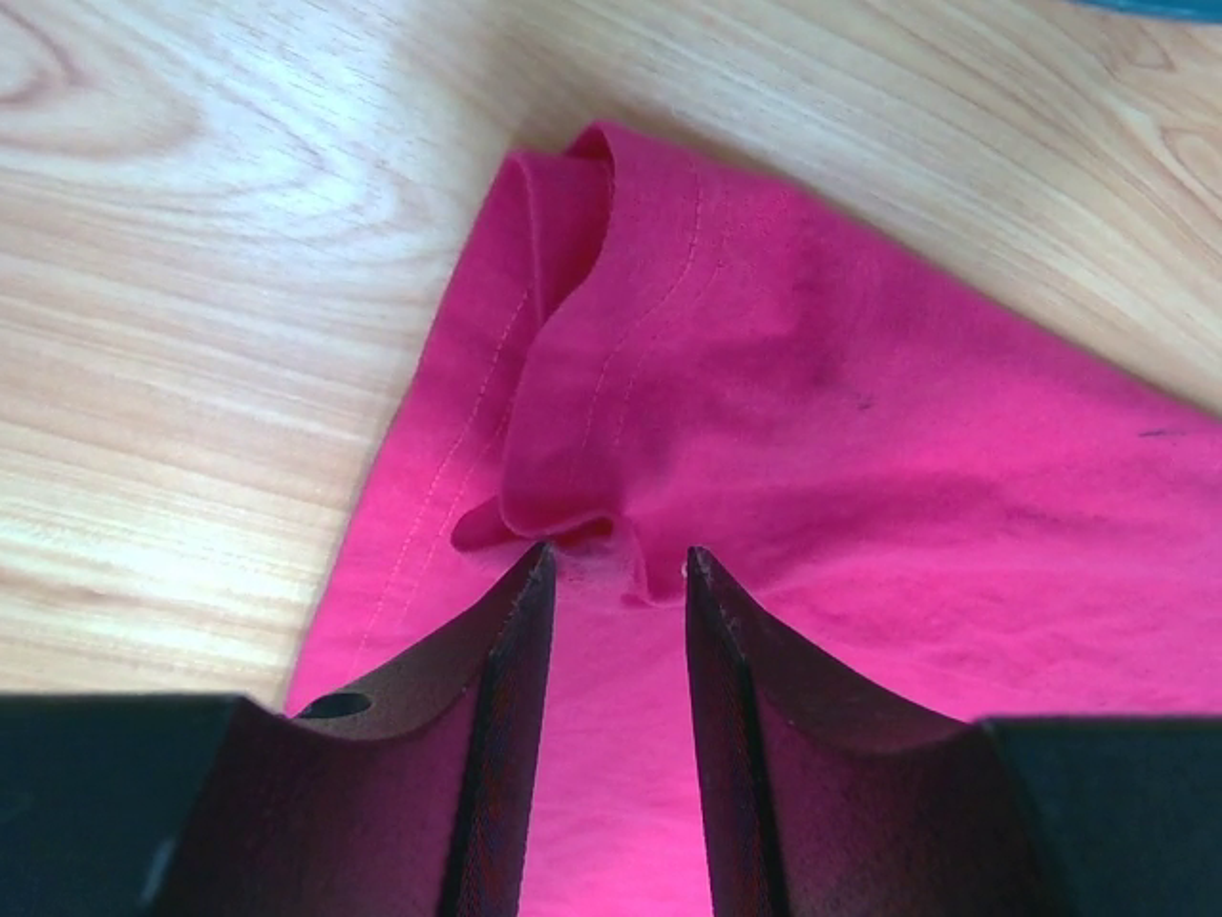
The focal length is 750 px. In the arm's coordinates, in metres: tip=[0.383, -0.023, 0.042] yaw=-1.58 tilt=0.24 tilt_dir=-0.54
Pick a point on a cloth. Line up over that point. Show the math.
Cloth: at (676, 358)
Where the gripper would land: (605, 486)
Gap right in the picture ≈ 0.015 m
Gap up in the picture ≈ 0.031 m
Picture right, in the arm's axes = (cos(yaw), sin(yaw)) = (cos(-1.58), sin(-1.58)) = (-0.009, -1.000)
Picture up, in the arm's axes = (-sin(yaw), cos(yaw)) = (1.000, -0.009)
Move = gap right × picture right + gap up × picture up = 0.015 × (-0.009, -1.000) + 0.031 × (1.000, -0.009) = (0.031, -0.015) m
New position = tip + move = (0.383, -0.023) + (0.031, -0.015) = (0.414, -0.038) m
Distance to move = √(0.031² + (-0.015)²) = 0.034 m
Already lined up (within 0.02 m)? 0.034 ≥ 0.02, so no
